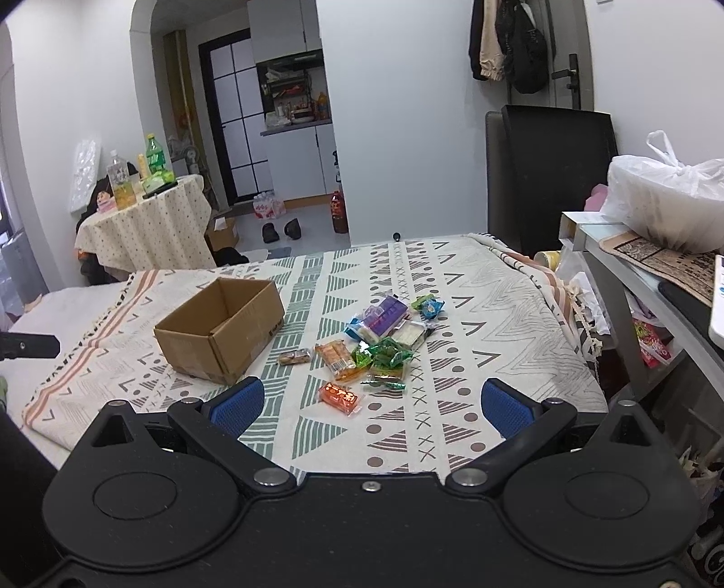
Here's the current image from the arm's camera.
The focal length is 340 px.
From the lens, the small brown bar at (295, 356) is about fifty-four centimetres away.
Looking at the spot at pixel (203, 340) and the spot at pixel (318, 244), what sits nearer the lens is the spot at pixel (203, 340).
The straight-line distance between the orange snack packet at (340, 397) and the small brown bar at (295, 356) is thirteen centimetres.
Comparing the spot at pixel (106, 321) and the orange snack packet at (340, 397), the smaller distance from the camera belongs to the orange snack packet at (340, 397).
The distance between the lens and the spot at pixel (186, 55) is two hundred fifty centimetres.
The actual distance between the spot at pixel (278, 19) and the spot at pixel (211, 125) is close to one hundred thirty-eight centimetres.
